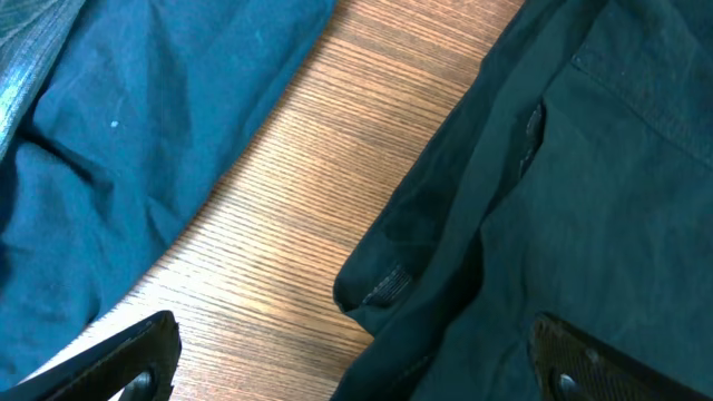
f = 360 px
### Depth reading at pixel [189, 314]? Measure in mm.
Its depth is about 170 millimetres.

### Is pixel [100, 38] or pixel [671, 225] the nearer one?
I'd say pixel [100, 38].

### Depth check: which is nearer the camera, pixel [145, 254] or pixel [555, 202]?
Pretty sure it's pixel [145, 254].

